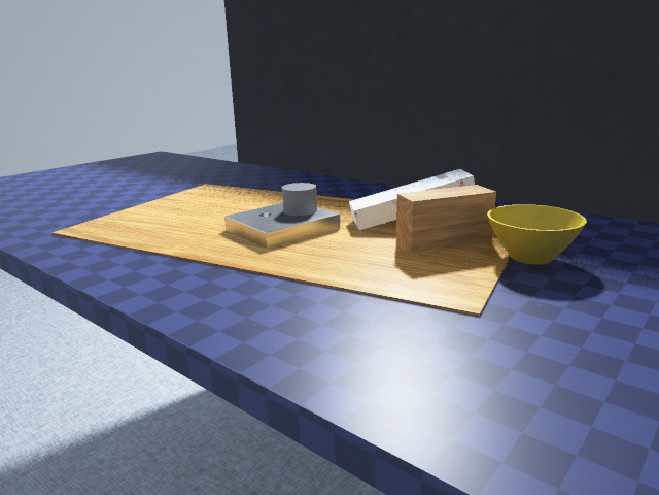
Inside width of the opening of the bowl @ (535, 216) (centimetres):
8.3
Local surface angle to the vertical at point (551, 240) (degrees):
27
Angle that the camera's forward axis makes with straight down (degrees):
70
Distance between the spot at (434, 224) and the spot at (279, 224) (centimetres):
16.8
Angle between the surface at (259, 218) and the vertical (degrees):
87
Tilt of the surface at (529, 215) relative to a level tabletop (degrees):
64
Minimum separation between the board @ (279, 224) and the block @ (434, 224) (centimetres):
8.5
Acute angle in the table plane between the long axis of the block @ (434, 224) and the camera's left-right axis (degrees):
18
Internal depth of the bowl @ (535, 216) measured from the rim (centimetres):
3.3
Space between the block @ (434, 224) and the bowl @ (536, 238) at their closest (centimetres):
0.6
